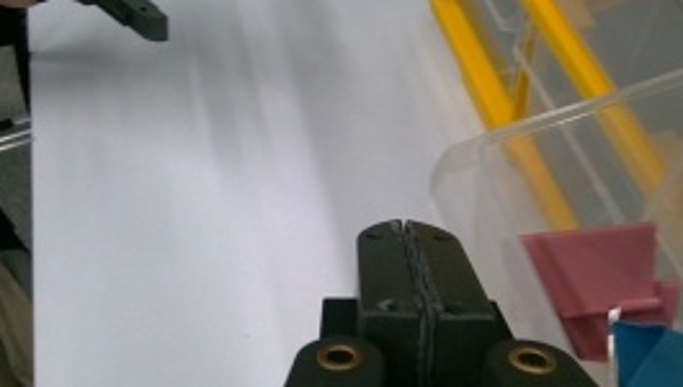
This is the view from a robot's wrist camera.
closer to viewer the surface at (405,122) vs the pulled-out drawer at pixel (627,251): The pulled-out drawer at pixel (627,251).
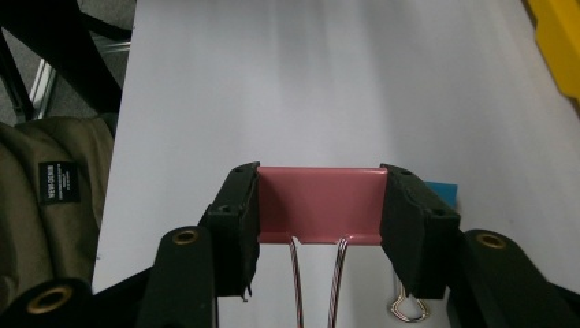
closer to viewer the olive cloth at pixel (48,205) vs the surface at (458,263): The surface at (458,263).
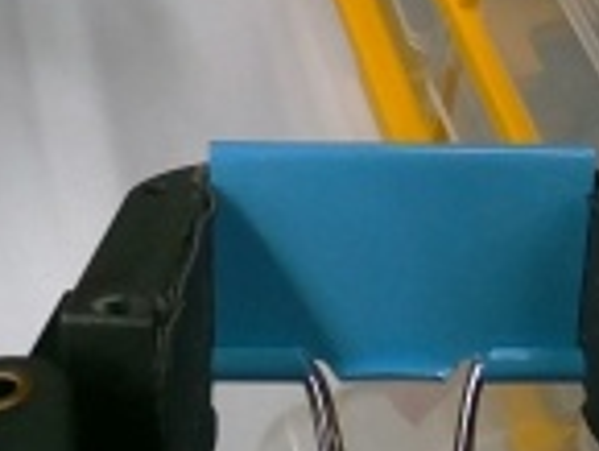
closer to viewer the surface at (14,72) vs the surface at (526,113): The surface at (526,113).
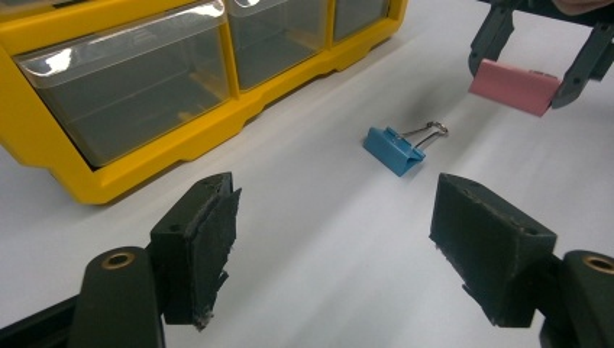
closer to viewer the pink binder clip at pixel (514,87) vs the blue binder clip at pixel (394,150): The pink binder clip.
